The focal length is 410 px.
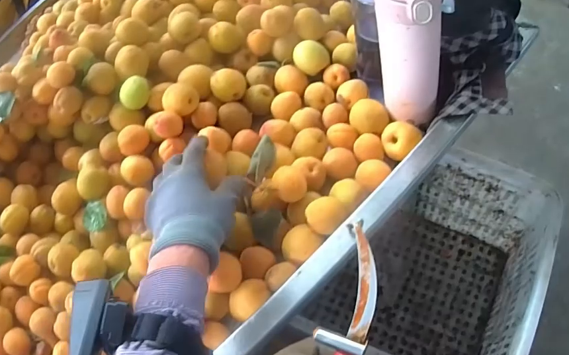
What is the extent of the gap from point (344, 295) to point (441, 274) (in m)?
0.21

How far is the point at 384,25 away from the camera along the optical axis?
0.37m

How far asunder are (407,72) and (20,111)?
533mm

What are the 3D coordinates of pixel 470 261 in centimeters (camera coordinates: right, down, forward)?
(39.6, 16.1, 78.4)

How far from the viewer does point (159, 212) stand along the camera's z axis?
1.177 feet

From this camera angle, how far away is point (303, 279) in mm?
376

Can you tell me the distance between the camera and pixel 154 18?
0.59 metres

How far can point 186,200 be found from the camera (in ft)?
1.15

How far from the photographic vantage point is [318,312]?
791 millimetres

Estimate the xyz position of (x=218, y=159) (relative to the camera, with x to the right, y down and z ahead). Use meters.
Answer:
(-0.075, -0.021, 0.461)

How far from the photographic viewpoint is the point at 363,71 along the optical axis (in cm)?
51.1

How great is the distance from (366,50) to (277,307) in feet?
1.05

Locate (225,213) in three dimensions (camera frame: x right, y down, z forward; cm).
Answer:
(-5.2, 3.1, 35.5)

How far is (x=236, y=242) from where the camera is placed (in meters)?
0.43

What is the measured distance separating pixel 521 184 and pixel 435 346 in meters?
0.36

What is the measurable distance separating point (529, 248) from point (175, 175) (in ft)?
1.94

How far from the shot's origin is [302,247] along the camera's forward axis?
1.334ft
